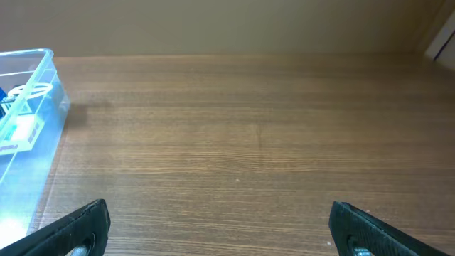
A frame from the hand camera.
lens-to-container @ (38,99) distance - 33.8 centimeters
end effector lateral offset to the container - 27.8 centimeters to the left
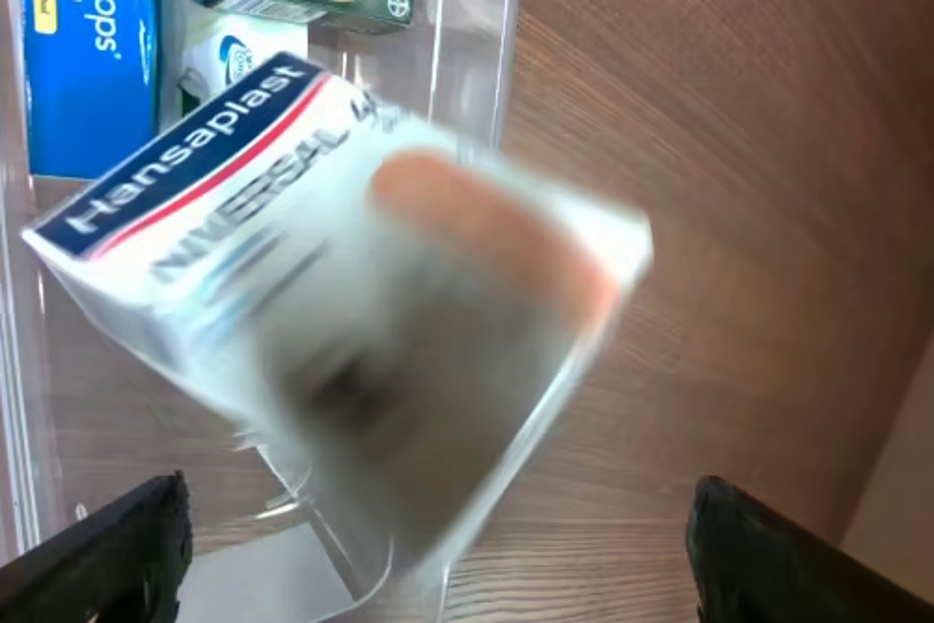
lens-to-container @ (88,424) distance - 23.6 centimeters
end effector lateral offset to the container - 13.8 centimeters to the left
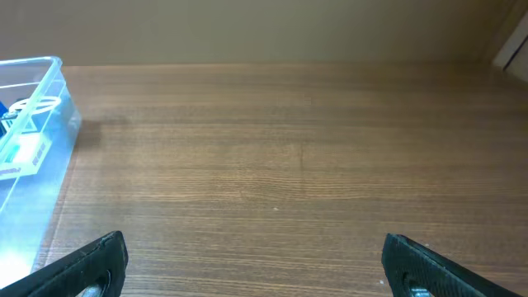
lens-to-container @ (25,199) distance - 28.2 centimeters
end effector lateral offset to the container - 25.3 centimeters to the left
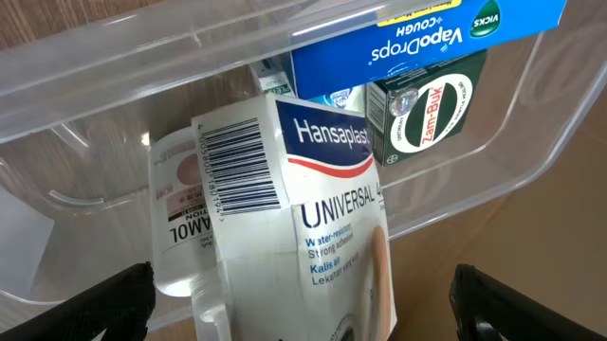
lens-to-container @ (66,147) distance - 18.5 centimeters
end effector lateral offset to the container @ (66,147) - 14.3 centimeters to the left
